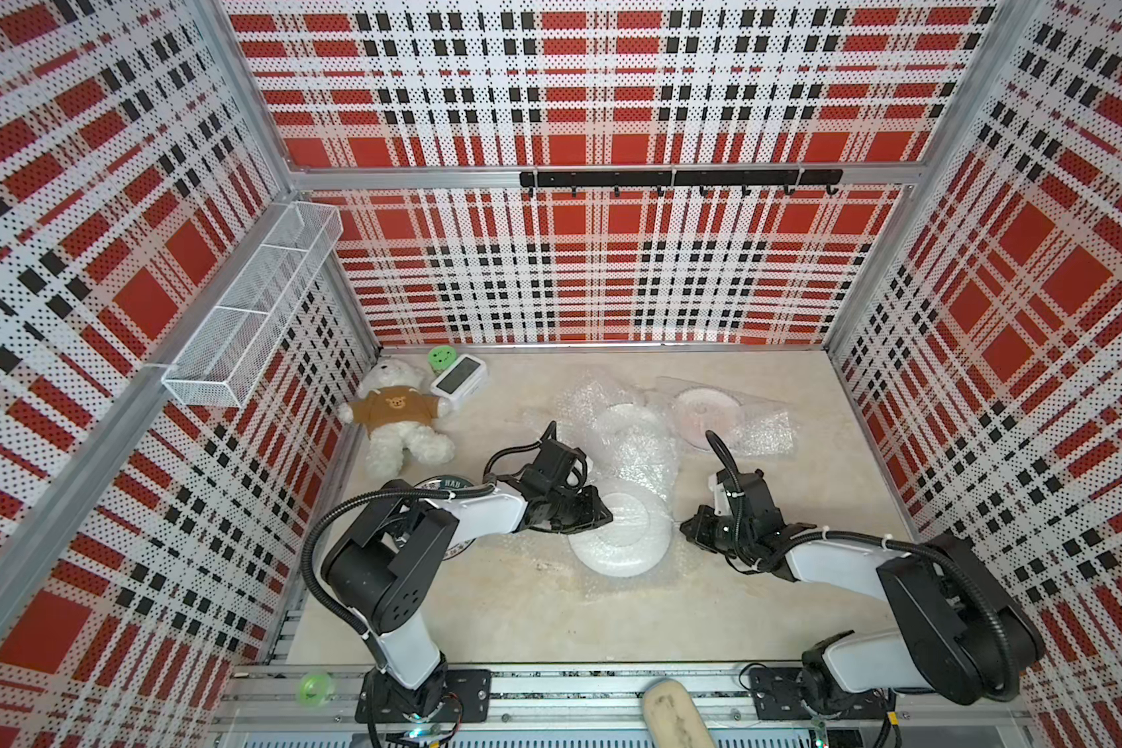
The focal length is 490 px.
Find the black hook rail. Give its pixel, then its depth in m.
(616, 182), 0.901 m
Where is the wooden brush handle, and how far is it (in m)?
(685, 745), 0.672 m
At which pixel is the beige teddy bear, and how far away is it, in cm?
(401, 415), 102.4 cm
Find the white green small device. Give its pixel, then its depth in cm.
(454, 385), 110.0 cm
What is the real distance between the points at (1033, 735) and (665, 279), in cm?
100.6
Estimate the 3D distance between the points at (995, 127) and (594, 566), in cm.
98.7
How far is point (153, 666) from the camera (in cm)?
63.3
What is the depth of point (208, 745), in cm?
71.9
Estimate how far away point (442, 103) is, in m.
0.830
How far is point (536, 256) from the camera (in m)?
1.087
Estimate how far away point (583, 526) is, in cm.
81.1
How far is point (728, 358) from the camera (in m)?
1.247
